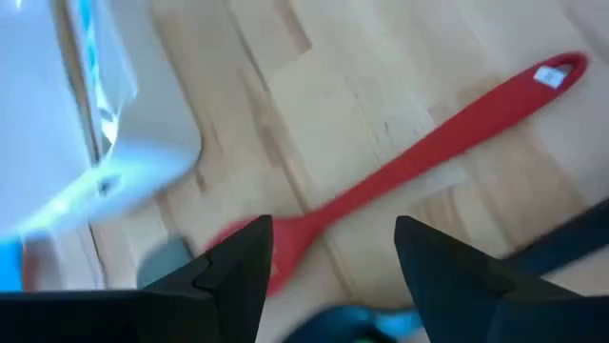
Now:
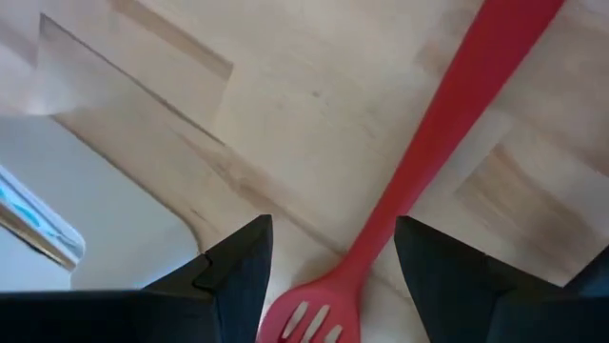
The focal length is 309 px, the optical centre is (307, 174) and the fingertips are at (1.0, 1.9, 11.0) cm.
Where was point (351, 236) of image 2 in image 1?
[320, 200]
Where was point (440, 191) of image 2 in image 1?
[401, 198]
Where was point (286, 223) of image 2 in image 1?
[280, 171]
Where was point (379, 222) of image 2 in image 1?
[348, 199]
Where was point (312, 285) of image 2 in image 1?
[274, 222]
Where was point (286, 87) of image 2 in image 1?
[339, 80]
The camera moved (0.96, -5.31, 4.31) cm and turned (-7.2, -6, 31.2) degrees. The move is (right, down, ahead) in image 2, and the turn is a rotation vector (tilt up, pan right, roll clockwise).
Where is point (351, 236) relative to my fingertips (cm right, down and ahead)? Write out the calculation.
In image 1: (320, 200)
Lens distortion: small
Without the rotation = (320, 200) rotated by (7.2, 6, -31.2) degrees = (352, 144)
Disparity in y = 144 - 236 = -92 px
Pixels from centre = 144 - 174 = -30 px
Depth = (focal length · move down - pixels from centre · move ahead) / disparity = (309 · (-5.31) - (-30) · 4.31) / (-92) = (-1640.79 - (-129.3)) / (-92) = -1511.49 / (-92) = 16.4 cm
Right of the camera = (x - centre x) · depth / focal length = (351 - 307) · 16.4 / 309 = 2.3 cm
Down from the camera = (y - centre y) · depth / focal length = (236 - 174) · 16.4 / 309 = 3.3 cm
Offset = (right, down, depth) - fingertips = (2.3, 3.3, 16.4) - (1.0, 1.9, 11.0) = (1.3, 1.4, 5.4) cm
Between the fingers? no
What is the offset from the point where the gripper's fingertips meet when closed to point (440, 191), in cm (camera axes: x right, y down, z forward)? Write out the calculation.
In image 1: (401, 198)
Lens distortion: small
Without the rotation = (401, 198) rotated by (7.2, 6, -31.2) degrees = (425, 98)
Disparity in y = 98 - 191 = -93 px
Pixels from centre = 98 - 174 = -76 px
Depth = (focal length · move down - pixels from centre · move ahead) / disparity = (309 · (-5.31) - (-76) · 4.31) / (-93) = (-1640.79 - (-327.56)) / (-93) = -1313.23 / (-93) = 14.1 cm
Right of the camera = (x - centre x) · depth / focal length = (440 - 307) · 14.1 / 309 = 6.1 cm
Down from the camera = (y - centre y) · depth / focal length = (191 - 174) · 14.1 / 309 = 0.8 cm
Offset = (right, down, depth) - fingertips = (6.1, 0.8, 14.1) - (1.0, 1.9, 11.0) = (5.1, -1.1, 3.1) cm
Between the fingers? no
